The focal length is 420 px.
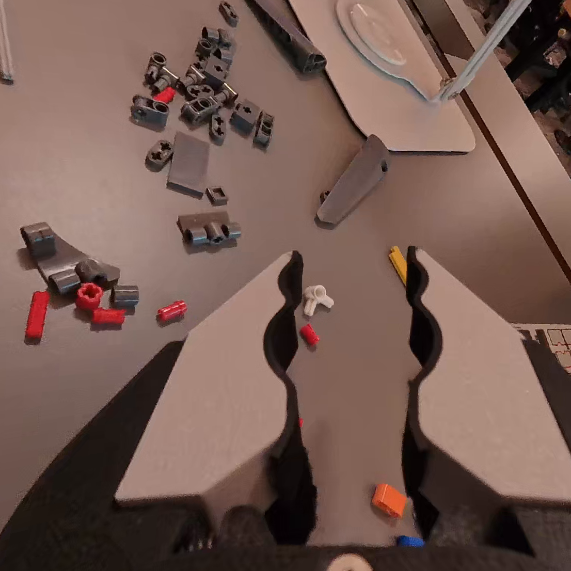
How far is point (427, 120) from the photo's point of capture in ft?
1.131

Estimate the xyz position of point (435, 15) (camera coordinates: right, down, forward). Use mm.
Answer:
(185, -321, 476)

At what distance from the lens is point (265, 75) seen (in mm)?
270

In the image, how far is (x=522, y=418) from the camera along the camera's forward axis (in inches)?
2.67

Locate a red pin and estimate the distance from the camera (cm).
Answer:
(310,334), 19.5 cm

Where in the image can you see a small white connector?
[316,299]

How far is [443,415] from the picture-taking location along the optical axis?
2.79 inches

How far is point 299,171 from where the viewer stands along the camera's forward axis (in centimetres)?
24.7

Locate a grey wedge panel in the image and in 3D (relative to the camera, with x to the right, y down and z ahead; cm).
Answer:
(355, 181), at (4.7, -6.4, 25.4)

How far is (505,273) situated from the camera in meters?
0.311

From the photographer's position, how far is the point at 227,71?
25.3 centimetres

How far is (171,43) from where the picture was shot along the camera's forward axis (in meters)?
0.242

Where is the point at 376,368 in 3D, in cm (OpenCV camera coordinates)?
(5.0, 4.3, 21.0)

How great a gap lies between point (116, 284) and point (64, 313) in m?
0.020
